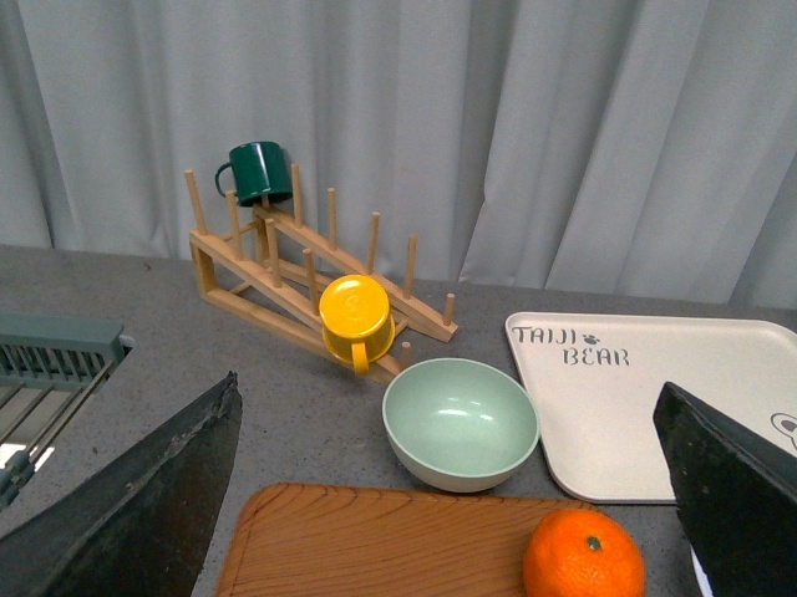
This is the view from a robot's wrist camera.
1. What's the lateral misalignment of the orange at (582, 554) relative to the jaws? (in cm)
right: 10.4
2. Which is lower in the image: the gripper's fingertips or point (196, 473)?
Point (196, 473).
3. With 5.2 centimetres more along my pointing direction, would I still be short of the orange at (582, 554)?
Yes.
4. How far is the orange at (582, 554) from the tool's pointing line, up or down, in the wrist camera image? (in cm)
down: 22.0
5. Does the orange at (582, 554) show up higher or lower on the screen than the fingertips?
Lower.
